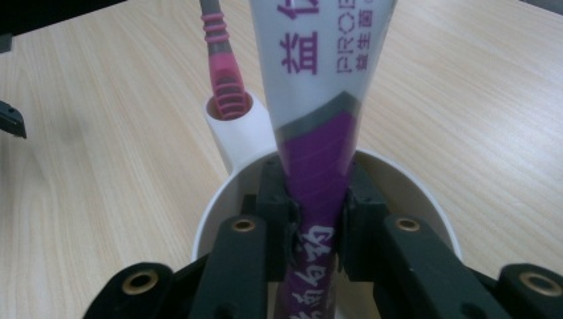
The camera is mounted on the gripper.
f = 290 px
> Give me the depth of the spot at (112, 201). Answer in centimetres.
Depth: 21.3 centimetres.
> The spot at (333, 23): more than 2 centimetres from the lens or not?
yes
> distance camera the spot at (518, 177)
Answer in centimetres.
Depth: 20.2 centimetres.
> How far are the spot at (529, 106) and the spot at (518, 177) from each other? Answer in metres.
Around 0.081 metres, point to point.
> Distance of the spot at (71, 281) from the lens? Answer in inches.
7.1 inches or so.
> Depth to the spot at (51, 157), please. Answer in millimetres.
Roughly 242 millimetres from the viewpoint.
